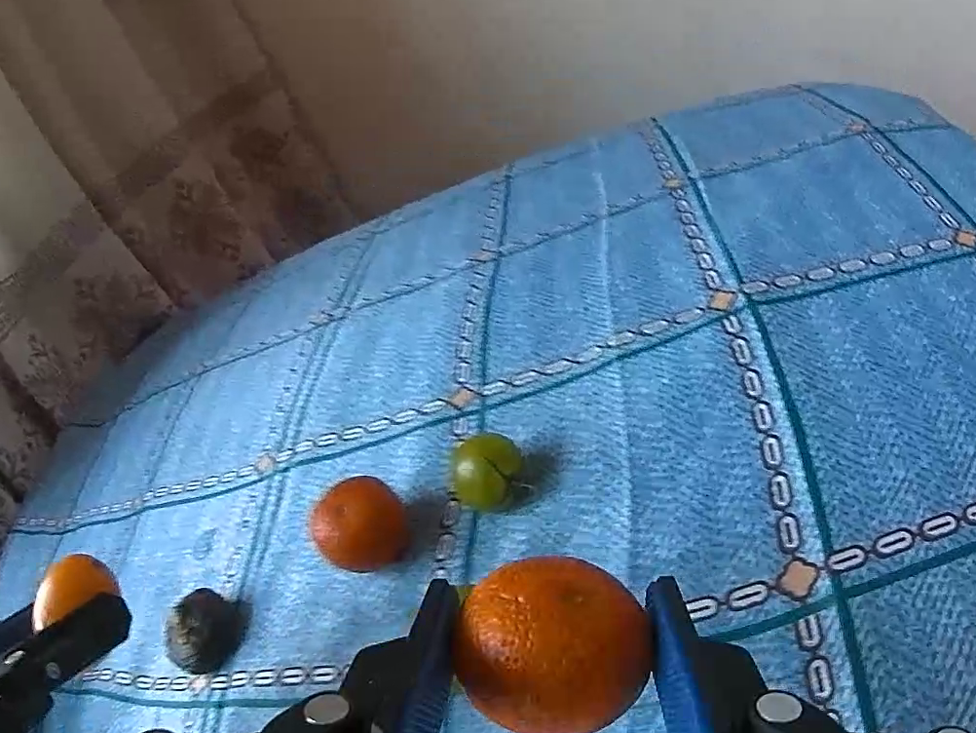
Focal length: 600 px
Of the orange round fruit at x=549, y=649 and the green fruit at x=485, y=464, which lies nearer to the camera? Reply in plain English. The nearer one is the orange round fruit.
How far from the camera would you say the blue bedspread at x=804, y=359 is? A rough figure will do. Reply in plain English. About 8in.
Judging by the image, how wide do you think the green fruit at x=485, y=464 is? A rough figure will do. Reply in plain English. 1in
